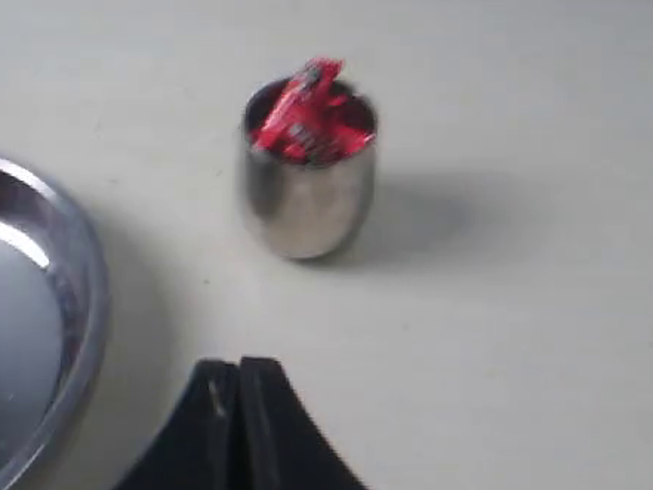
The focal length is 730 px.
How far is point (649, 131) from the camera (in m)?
0.471
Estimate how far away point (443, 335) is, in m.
0.372
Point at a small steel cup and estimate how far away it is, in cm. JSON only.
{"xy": [307, 210], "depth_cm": 35.9}
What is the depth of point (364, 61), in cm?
53.5
